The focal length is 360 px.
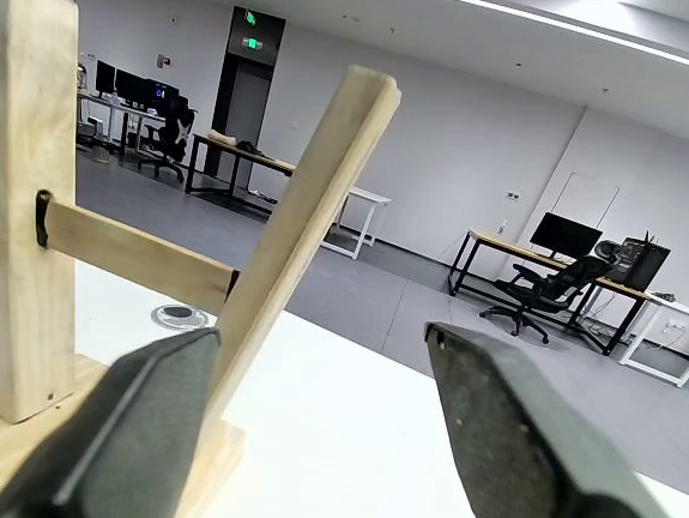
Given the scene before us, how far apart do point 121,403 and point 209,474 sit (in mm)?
196

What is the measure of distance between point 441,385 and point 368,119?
0.324ft

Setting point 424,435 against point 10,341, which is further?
point 424,435

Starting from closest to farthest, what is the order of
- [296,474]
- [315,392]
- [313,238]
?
[313,238]
[296,474]
[315,392]

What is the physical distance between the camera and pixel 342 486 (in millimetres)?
246

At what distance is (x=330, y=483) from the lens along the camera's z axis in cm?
24.5

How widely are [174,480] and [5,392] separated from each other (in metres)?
0.198

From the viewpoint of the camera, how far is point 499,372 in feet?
0.219

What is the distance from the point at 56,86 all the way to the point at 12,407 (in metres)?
0.172

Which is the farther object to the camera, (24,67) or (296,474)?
(296,474)

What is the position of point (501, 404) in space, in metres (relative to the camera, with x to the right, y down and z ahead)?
(0.028, 0.026, 0.063)

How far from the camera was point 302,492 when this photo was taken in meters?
0.232

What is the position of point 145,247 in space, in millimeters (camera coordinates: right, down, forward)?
(-95, -5, 172)

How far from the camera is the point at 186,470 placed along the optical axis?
0.250 feet

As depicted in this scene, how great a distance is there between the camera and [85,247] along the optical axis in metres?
0.176

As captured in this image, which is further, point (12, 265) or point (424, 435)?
point (424, 435)

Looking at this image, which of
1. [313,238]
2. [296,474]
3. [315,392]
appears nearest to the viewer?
[313,238]

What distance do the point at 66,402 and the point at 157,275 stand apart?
127 mm

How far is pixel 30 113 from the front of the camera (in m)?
0.161

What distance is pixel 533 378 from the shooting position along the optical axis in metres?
0.065

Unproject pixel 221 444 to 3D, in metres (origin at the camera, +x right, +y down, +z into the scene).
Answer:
(-0.084, 0.126, 0.235)

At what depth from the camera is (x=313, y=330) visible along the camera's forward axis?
0.447 metres

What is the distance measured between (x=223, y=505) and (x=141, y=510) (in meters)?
0.186
